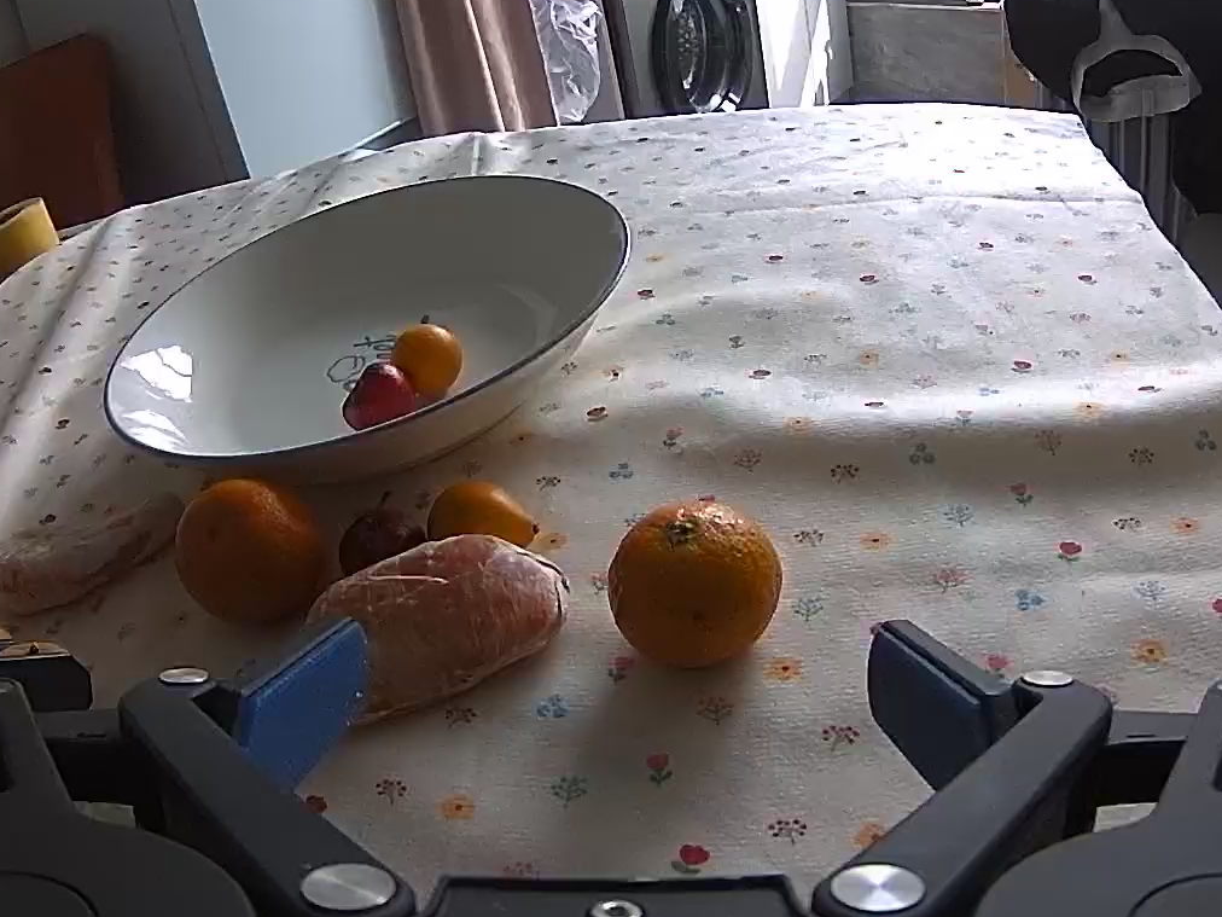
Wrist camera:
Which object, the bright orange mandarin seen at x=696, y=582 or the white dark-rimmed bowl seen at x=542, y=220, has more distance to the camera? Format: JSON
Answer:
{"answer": "white dark-rimmed bowl"}
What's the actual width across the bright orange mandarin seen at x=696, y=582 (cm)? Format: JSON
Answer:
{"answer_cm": 3.8}
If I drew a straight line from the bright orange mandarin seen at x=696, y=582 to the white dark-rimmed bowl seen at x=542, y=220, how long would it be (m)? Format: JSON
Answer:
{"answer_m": 0.215}
